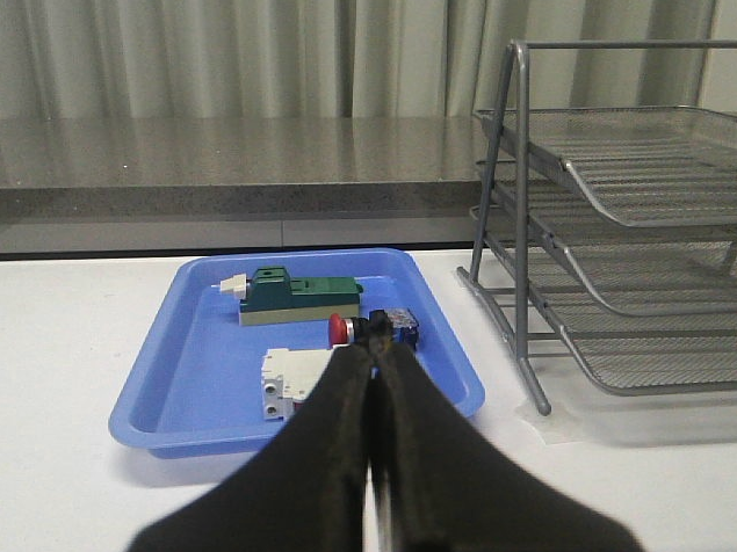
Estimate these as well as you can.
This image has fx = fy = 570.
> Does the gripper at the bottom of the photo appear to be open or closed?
It appears closed
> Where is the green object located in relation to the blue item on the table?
The green object is inside the blue tray, towards its back edge.
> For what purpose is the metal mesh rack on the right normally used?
Holding papers or documents
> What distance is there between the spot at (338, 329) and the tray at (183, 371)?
13.7 cm.
